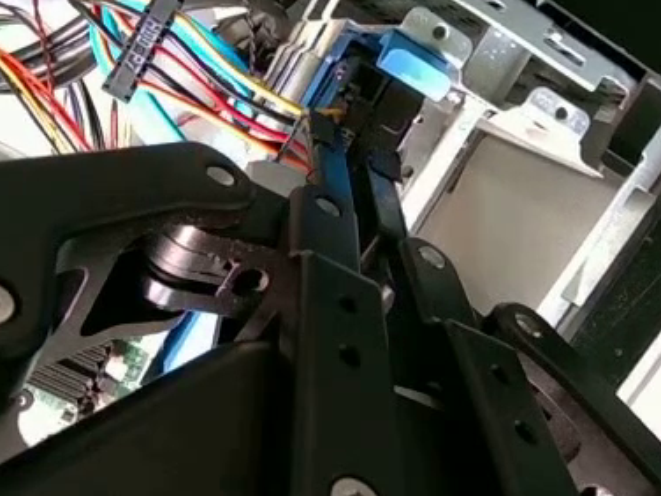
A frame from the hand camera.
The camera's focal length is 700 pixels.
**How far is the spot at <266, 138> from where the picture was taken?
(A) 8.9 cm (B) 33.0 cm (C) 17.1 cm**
C

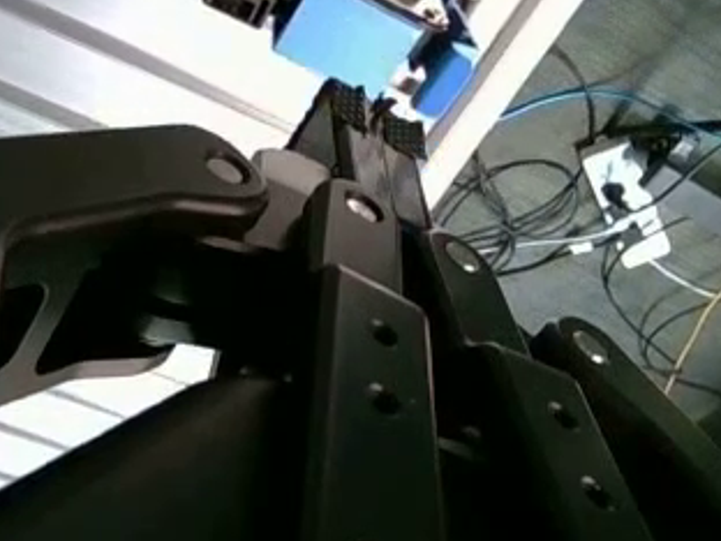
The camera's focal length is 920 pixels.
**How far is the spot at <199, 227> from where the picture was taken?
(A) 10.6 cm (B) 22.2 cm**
A

